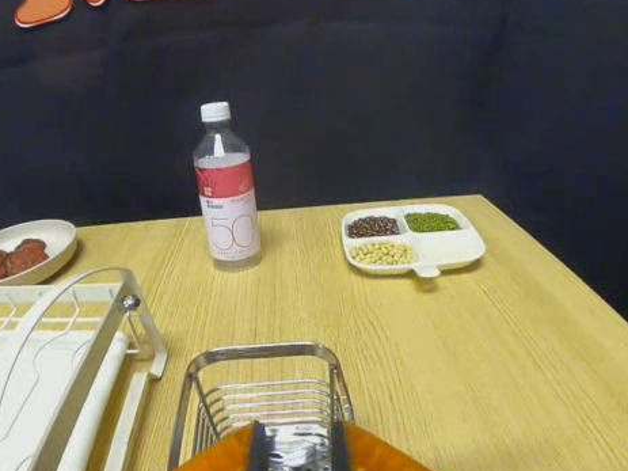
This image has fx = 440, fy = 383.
Distance of the surface at (301, 205) from the lens? In cm, please.

66.4cm

Estimate how far from the lens the surface at (7, 18) is. In cm, please.

49.7cm

Using depth, how far is the surface at (21, 60) from the surface at (491, 68)? In cm, please.

71.6cm

Camera distance of the surface at (491, 68)? In cm, please.

57.0cm

depth check: the surface at (585, 459) beyond the surface at (297, 302)?

No

What's the range from the camera to the surface at (601, 109)? In cm, please.

58.7cm

